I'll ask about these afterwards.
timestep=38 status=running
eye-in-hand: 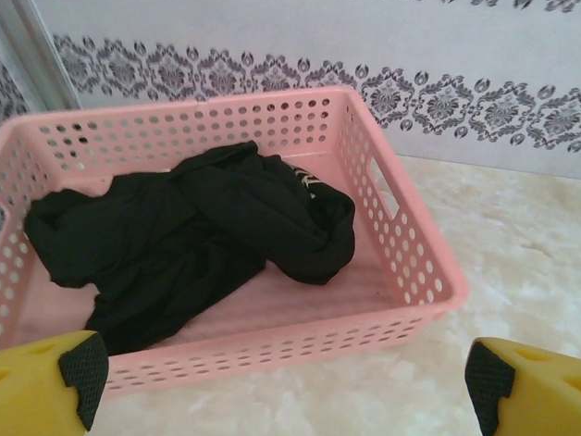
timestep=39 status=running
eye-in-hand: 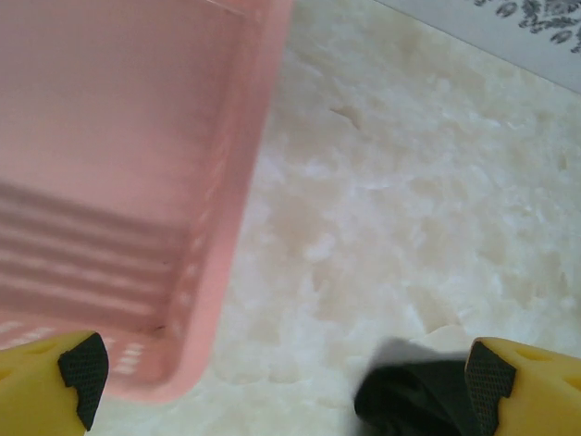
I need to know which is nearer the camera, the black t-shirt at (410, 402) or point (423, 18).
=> The black t-shirt at (410, 402)
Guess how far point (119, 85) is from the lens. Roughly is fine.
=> 9 inches
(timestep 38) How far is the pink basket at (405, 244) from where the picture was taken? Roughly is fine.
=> 11 inches
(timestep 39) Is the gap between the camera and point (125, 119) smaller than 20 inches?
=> Yes
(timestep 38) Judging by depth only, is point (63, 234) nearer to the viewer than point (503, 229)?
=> Yes
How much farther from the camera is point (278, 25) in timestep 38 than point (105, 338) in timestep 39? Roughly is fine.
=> 6 inches
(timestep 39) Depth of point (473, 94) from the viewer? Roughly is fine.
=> 13 inches
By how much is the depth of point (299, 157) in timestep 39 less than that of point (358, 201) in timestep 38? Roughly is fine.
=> 4 inches
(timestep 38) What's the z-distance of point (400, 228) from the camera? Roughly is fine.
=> 12 inches
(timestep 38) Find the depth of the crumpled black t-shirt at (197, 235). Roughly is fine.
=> 13 inches
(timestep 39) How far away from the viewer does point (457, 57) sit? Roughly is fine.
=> 13 inches
